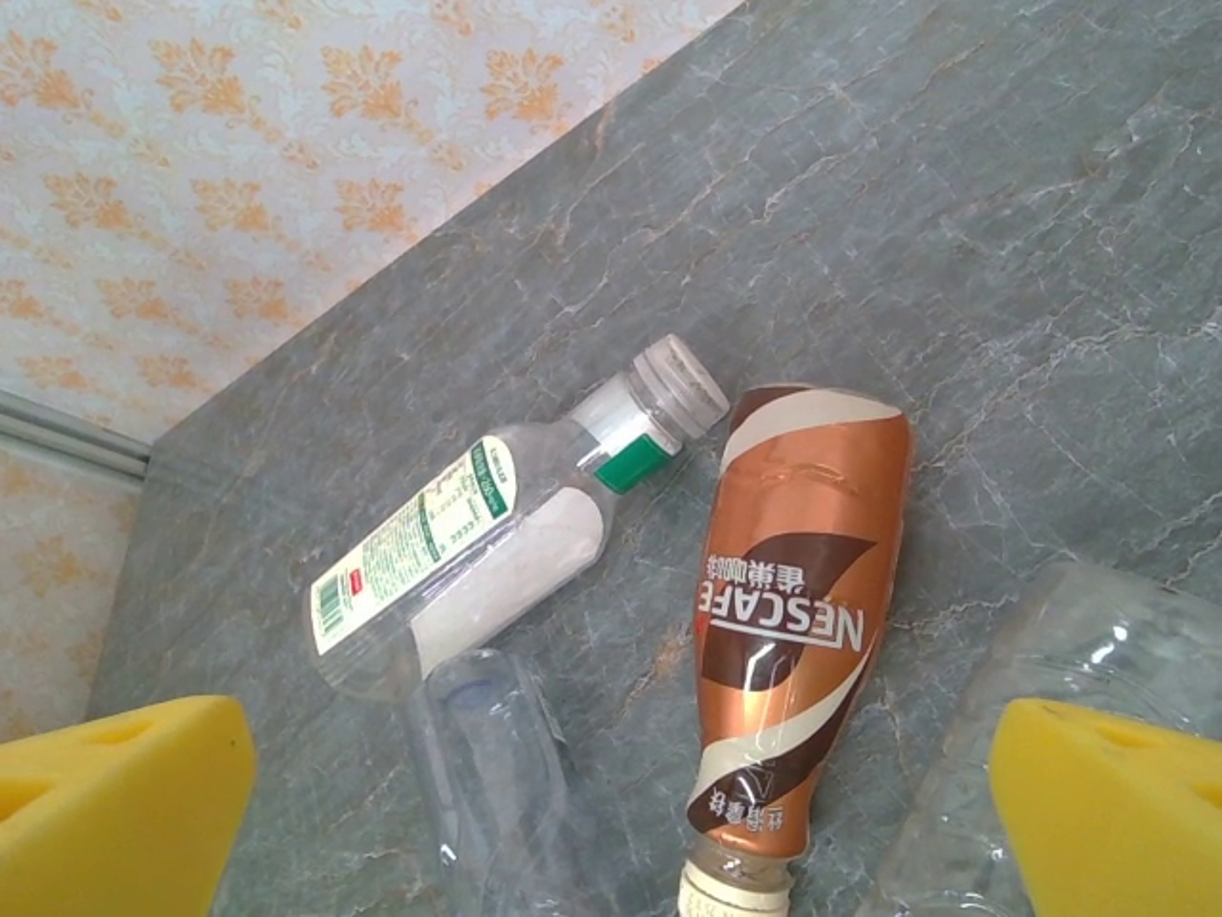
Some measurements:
the white-green bottle at column 516, row 516 physical width (inches) = 3
the white-green bottle at column 516, row 516 long side (inches) = 8
farther target (the orange-brown bottle at column 808, row 507, the white-green bottle at column 516, row 516) = white-green bottle
